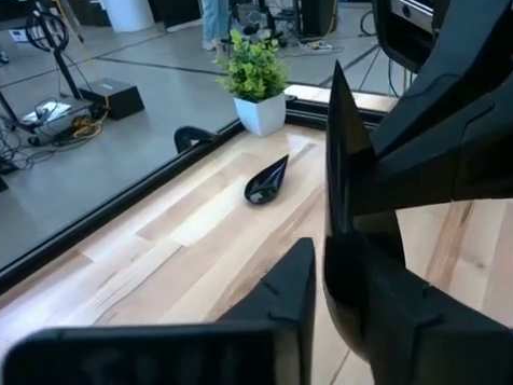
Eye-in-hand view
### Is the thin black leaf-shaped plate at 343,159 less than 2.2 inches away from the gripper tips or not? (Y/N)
Y.

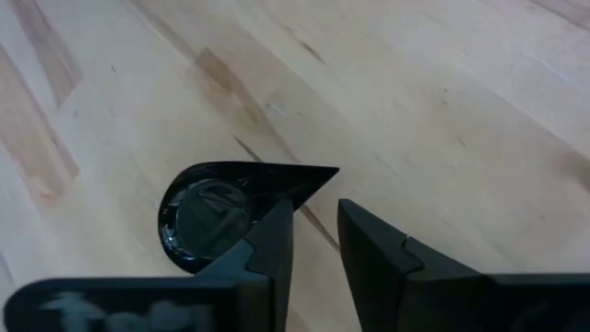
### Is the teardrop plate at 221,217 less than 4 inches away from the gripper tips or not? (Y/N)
Y.

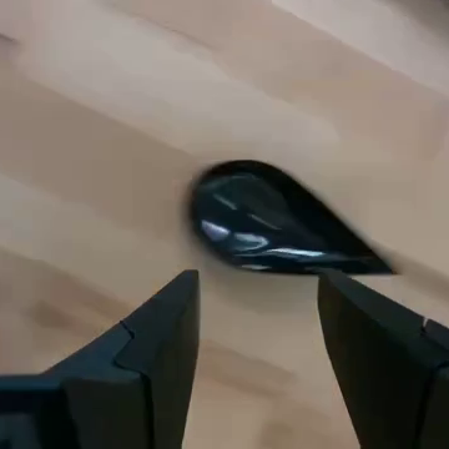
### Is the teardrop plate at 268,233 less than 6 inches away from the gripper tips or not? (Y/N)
Y.

